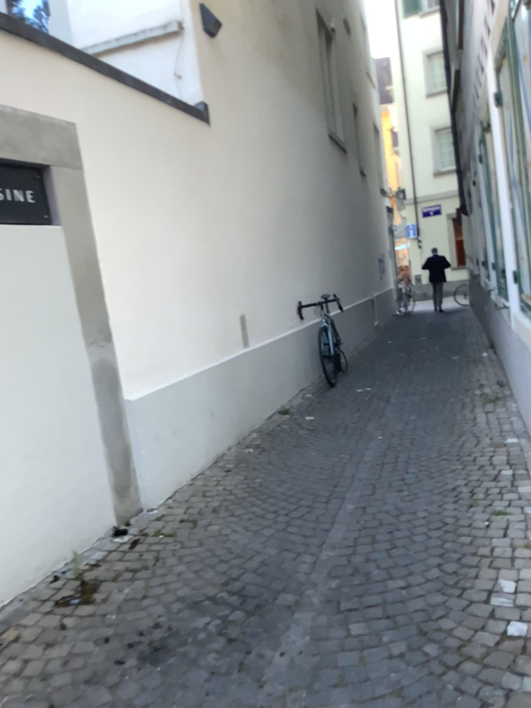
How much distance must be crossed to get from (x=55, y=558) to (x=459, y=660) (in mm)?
1793

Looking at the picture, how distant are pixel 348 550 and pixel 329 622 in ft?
1.81

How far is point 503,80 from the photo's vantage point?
312cm

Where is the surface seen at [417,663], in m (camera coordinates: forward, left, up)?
(1.81, -0.47, -0.98)

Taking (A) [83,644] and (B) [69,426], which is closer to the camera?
(A) [83,644]

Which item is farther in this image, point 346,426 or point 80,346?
point 346,426

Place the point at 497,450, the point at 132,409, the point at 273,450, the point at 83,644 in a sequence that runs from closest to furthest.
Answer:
the point at 83,644 < the point at 132,409 < the point at 497,450 < the point at 273,450

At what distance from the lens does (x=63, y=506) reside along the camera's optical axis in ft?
9.12

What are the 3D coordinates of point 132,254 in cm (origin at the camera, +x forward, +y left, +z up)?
(347, 78, 54)

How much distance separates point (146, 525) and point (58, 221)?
162cm

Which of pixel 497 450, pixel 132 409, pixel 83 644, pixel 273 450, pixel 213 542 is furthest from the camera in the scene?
pixel 273 450

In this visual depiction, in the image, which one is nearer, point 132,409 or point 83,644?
point 83,644

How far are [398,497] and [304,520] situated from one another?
533 mm

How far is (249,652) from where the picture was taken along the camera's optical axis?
1.99 m

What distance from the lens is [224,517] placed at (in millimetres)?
3133

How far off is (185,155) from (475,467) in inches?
114

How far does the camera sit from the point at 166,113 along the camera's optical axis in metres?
4.04

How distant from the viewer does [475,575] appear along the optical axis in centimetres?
222

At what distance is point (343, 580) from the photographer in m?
2.37

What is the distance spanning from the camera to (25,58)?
109 inches

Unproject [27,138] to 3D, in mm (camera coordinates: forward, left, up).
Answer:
(2732, 1104, 971)

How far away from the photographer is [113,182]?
334 centimetres

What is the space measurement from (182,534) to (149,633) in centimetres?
82
